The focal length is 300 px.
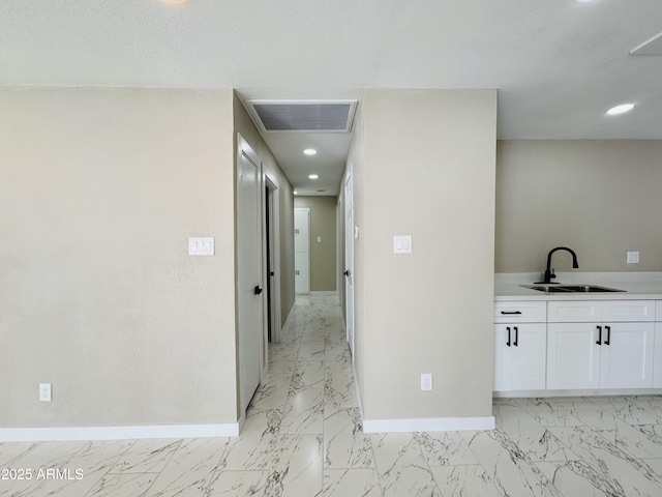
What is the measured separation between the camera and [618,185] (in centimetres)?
294

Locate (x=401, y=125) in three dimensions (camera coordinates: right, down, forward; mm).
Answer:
(473, -819, 2008)

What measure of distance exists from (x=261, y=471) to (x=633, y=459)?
7.23ft

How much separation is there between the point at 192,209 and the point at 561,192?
331 centimetres

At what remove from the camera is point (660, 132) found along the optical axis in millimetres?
2770

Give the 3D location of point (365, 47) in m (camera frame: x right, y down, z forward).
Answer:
(0.18, -1.05, 1.56)

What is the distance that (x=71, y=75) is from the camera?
1812 mm

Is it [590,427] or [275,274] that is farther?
[275,274]

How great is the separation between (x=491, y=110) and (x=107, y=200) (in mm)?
2625

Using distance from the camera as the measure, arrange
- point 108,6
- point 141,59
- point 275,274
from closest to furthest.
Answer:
1. point 108,6
2. point 141,59
3. point 275,274

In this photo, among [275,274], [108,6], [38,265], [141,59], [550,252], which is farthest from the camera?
[275,274]

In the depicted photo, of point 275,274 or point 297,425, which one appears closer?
point 297,425

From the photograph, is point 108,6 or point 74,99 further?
point 74,99

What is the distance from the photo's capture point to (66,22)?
1.37m

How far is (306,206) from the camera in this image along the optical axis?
6871 mm

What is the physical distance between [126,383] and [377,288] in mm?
1773

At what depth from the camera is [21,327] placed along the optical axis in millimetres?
1953

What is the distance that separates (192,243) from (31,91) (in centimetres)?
140

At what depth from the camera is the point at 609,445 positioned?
192cm

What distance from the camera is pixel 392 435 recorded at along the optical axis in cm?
203

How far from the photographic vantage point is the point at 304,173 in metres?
4.45

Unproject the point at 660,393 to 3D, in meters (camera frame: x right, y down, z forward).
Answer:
(2.71, 1.19, 2.47)

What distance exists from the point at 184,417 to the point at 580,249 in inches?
147
